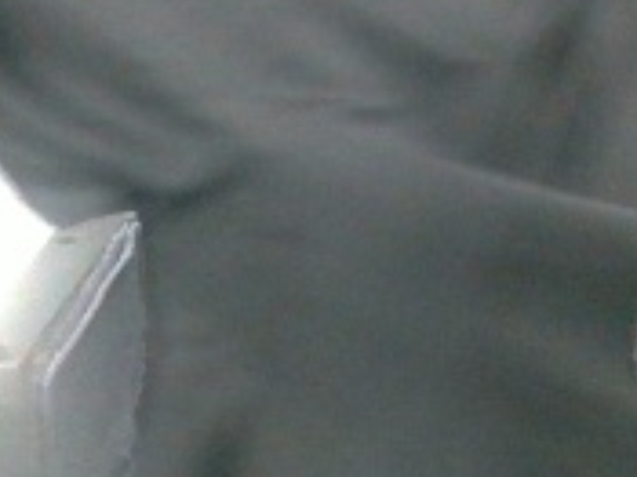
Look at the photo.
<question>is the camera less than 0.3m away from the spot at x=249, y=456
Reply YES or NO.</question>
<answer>YES</answer>
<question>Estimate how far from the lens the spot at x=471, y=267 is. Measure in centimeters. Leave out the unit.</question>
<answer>14.8</answer>
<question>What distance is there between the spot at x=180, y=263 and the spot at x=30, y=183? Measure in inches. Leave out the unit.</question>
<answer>1.5</answer>
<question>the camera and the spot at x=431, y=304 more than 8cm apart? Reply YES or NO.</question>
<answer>YES</answer>
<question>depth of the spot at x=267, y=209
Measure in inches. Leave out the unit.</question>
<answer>6.2</answer>
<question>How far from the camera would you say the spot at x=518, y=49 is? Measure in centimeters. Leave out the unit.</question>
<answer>17.2</answer>
